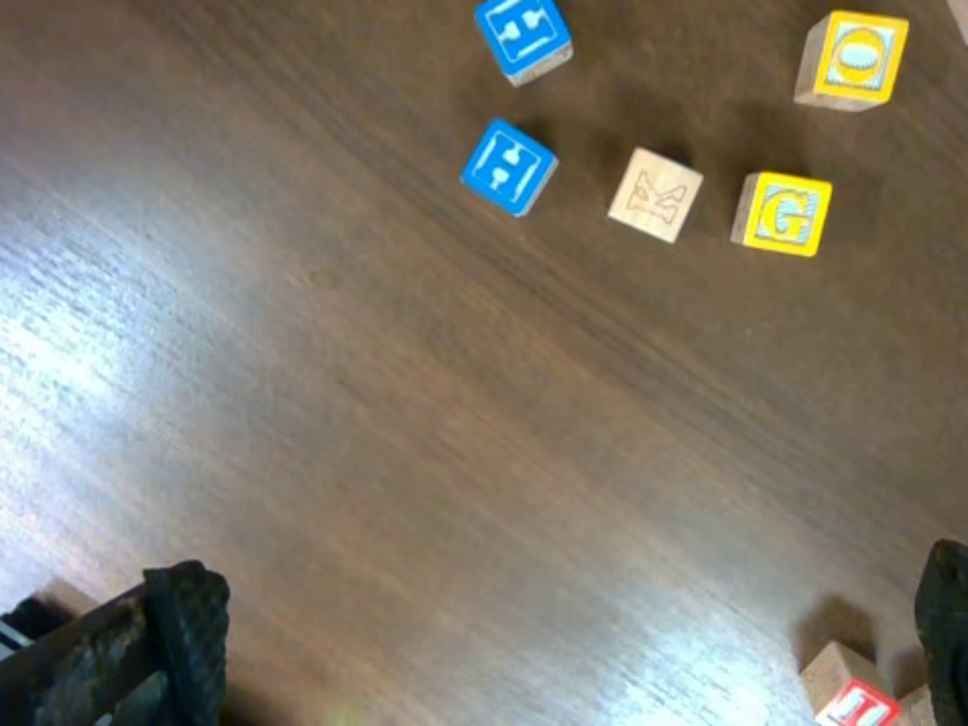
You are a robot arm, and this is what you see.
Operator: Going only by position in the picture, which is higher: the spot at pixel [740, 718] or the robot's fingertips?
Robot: In the picture, the robot's fingertips appear higher than the spot at pixel [740, 718].
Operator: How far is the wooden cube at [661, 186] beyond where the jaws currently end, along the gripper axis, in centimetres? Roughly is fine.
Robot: Roughly 21 centimetres ahead of the tips.
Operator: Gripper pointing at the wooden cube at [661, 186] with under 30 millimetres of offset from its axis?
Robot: no
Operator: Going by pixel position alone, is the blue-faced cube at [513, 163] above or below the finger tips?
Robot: The blue-faced cube at [513, 163] appears above the finger tips in the photo.
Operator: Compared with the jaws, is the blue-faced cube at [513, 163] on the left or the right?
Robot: That's left.
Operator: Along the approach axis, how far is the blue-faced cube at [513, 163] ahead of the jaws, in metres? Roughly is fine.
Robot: Around 0.22 metres to go.
